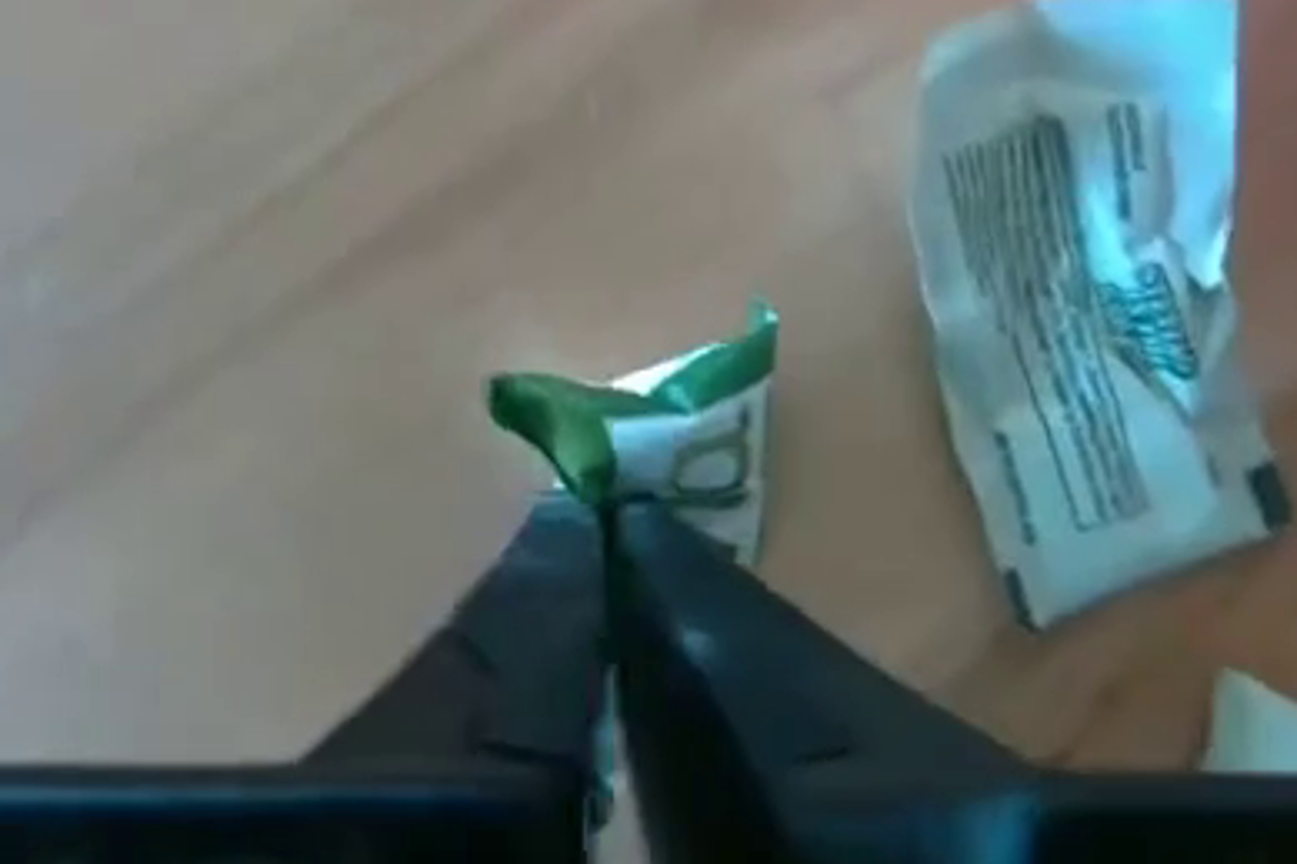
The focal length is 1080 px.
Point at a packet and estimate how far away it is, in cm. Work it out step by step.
Location: (1075, 175)
Opposite edges: (931, 317), (1226, 285)
Size in the image = sqrt((1226 - 931)**2 + (317 - 285)**2) = 297 px
Physical size ~ 3.1 cm
Distance = focal length * physical size / size in the image = 1080 * 3.1 / 297 = 11.3 cm
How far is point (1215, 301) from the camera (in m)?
0.108
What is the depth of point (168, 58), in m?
0.100
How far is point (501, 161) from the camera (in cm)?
10.3
